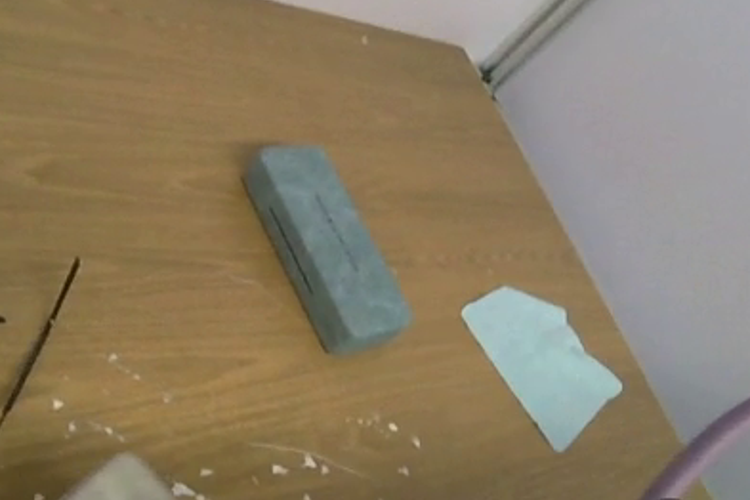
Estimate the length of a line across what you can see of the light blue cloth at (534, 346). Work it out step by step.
Real span ~ 13.8 cm
Edge pixels: (494, 292), (590, 420)
Apparent span = sqrt((590 - 494)**2 + (420 - 292)**2) = 160 px
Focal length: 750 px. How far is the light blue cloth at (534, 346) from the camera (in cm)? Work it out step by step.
Depth = focal length * real span / apparent span = 750 * 13.8 / 160 = 64.7 cm
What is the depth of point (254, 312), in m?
0.51
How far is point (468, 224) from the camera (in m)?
0.71
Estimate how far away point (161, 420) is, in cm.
43.4
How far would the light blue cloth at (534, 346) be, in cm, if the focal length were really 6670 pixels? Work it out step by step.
Depth = focal length * real span / apparent span = 6670 * 13.8 / 160 = 575.3 cm
